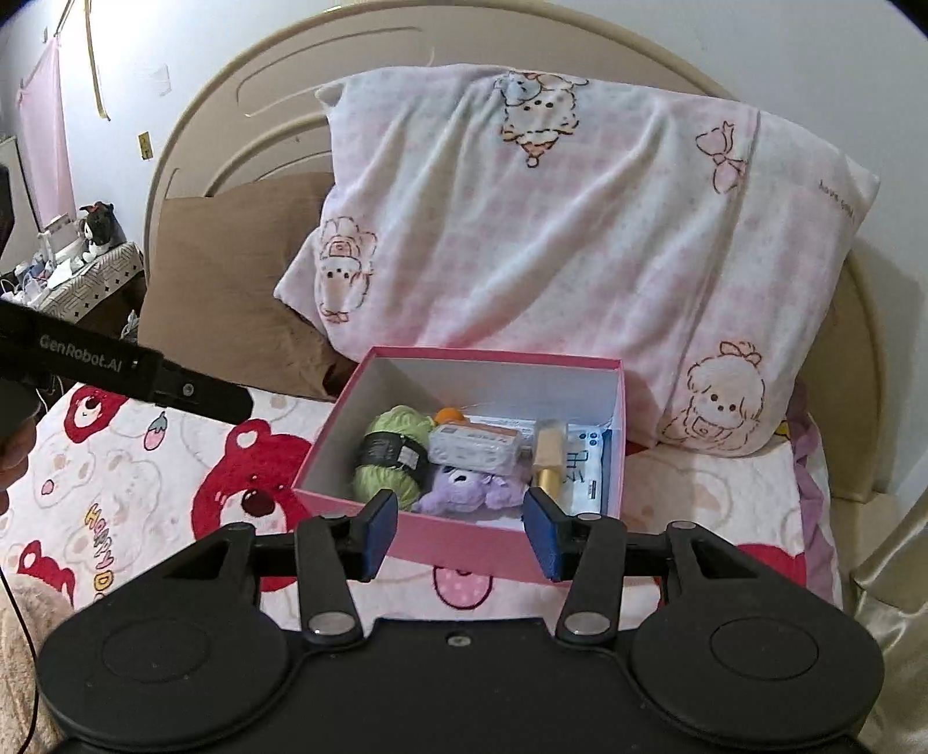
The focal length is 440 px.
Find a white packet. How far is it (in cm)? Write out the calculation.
Pixel: (476, 450)
Endpoints: (429, 439), (520, 454)
Size in the image = sqrt((520 - 429)^2 + (454 - 439)^2) = 92 px
Physical size ≈ 9.2 cm
Depth = focal length * physical size / size in the image = 440 * 9.2 / 92 = 44.0 cm
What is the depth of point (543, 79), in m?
0.360
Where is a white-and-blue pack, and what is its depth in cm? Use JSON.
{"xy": [586, 467], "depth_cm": 43.4}
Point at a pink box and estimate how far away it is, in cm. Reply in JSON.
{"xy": [464, 548], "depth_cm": 35.5}
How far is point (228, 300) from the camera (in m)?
0.619
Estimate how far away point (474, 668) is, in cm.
5.1
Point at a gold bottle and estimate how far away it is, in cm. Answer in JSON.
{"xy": [550, 459], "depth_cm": 42.4}
